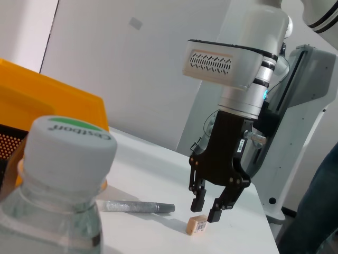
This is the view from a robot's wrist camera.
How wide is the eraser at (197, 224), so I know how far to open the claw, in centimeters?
roughly 3.2 centimeters

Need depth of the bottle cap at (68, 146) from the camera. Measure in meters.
Close to 0.107 meters.

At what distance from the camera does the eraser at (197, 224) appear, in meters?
Depth: 0.435 meters.

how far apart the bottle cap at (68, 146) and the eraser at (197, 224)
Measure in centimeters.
Around 35.8 centimeters.

